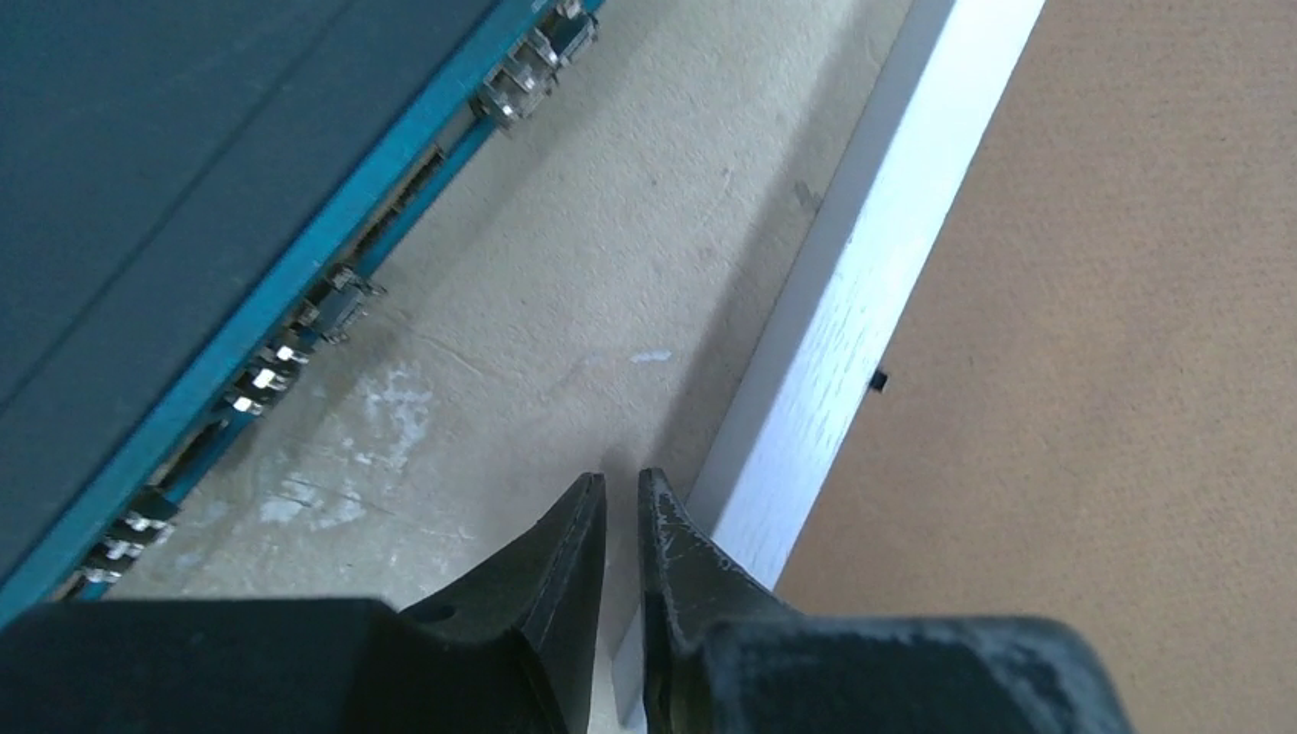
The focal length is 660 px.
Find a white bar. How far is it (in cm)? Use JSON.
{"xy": [961, 38], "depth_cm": 14.3}
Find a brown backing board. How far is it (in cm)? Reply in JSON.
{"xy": [1060, 482], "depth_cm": 17.6}
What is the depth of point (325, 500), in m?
0.15
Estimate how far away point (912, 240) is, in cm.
14.7
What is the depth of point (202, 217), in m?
0.10
